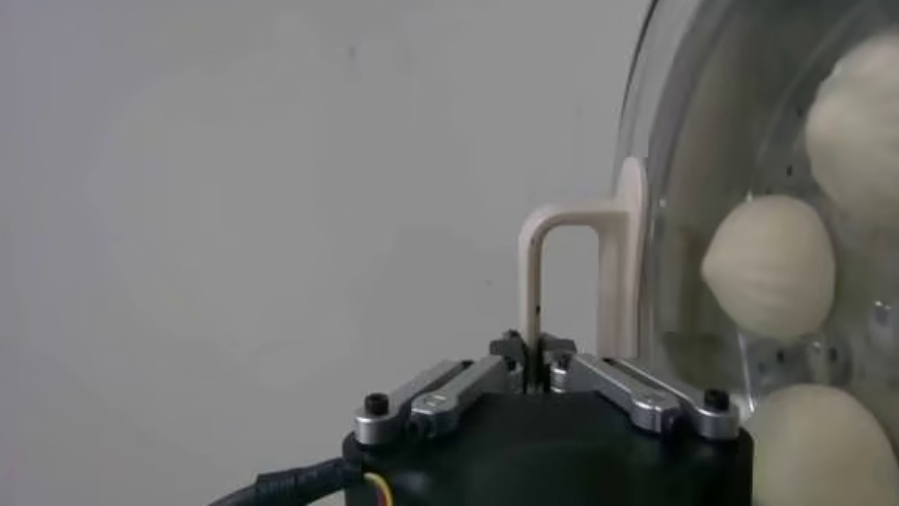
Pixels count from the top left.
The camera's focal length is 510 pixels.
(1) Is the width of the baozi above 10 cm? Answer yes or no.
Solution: No.
